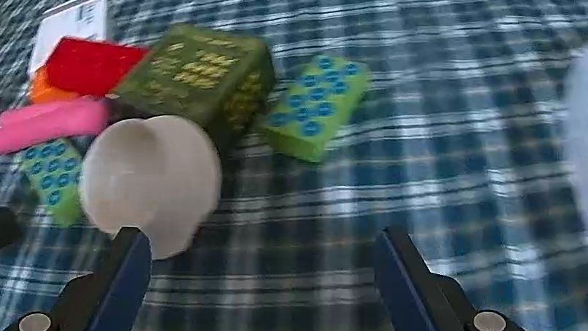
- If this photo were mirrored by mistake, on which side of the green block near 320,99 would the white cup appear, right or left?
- Right.
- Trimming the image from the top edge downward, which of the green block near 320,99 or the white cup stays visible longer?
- The white cup.
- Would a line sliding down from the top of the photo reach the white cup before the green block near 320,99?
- No.
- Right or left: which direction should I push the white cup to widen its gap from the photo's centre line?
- Left.
